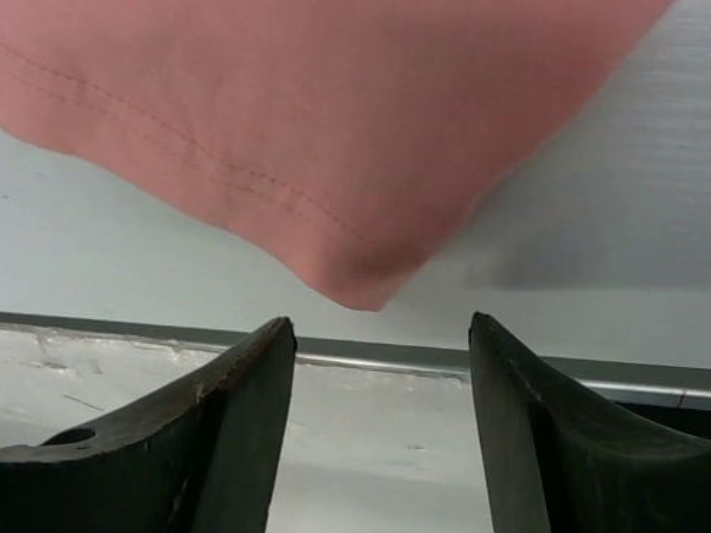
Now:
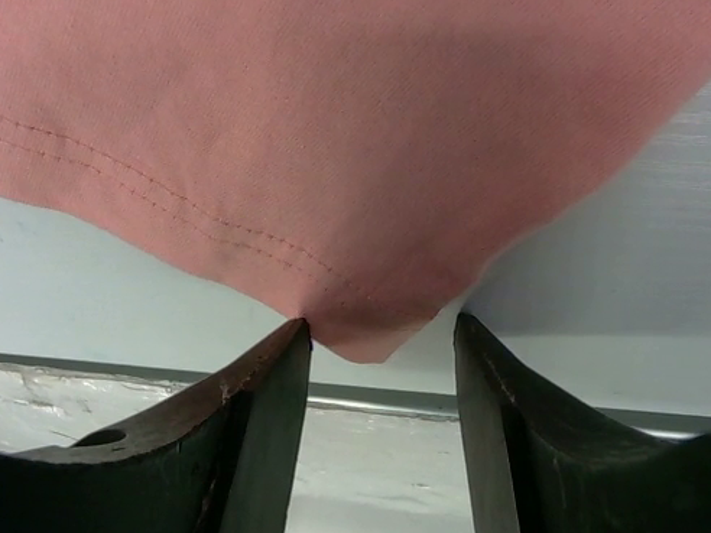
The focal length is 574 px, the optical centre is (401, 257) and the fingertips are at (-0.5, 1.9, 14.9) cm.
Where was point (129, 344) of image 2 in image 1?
[139, 300]
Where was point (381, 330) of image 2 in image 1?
[376, 275]
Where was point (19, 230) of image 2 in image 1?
[39, 181]
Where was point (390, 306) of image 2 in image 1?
[385, 250]
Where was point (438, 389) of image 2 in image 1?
[434, 342]
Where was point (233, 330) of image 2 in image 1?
[238, 280]
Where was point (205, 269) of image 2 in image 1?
[212, 214]
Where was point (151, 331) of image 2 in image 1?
[160, 285]
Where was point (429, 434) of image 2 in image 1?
[425, 391]
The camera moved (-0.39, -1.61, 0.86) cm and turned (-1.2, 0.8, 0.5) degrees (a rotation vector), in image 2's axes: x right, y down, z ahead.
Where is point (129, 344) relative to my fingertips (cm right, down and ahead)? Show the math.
In image 1: (139, 300)
Lens distortion: small
With the camera's turn undone = (139, 300) rotated by (1.2, -0.8, -0.5) degrees = (130, 290)
Disparity in y = 290 - 344 = -54 px
Pixels from centre = 290 - 257 = 33 px
Depth = (focal length × move down - pixels from centre × move ahead) / disparity = (574 × (-1.61) - 33 × 0.86) / (-54) = (-924.14 - 28.38) / (-54) = -952.52 / (-54) = 17.6 cm
Right of the camera = (x - centre x) × depth / focal length = (129 - 401) × 17.6 / 574 = -8.3 cm
Down from the camera = (y - centre y) × depth / focal length = (344 - 257) × 17.6 / 574 = 2.7 cm
Offset = (right, down, depth) - fingertips = (-8.3, 2.7, 17.6) - (-0.5, 1.9, 14.9) = (-7.8, 0.8, 2.7) cm
Between the fingers? no
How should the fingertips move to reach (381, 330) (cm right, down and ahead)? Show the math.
In image 1: (376, 275)
Lens distortion: small
With the camera's turn undone = (376, 275) rotated by (1.2, -0.8, -0.5) degrees = (368, 263)
Disparity in y = 263 - 330 = -67 px
Pixels from centre = 263 - 257 = 6 px
Depth = (focal length × move down - pixels from centre × move ahead) / disparity = (574 × (-1.61) - 6 × 0.86) / (-67) = (-924.14 - 5.16) / (-67) = -929.3 / (-67) = 13.9 cm
Right of the camera = (x - centre x) × depth / focal length = (381 - 401) × 13.9 / 574 = -0.5 cm
Down from the camera = (y - centre y) × depth / focal length = (330 - 257) × 13.9 / 574 = 1.8 cm
Offset = (right, down, depth) - fingertips = (-0.5, 1.8, 13.9) - (-0.5, 1.9, 14.9) = (0.0, -0.1, -1.0) cm
Between the fingers? yes
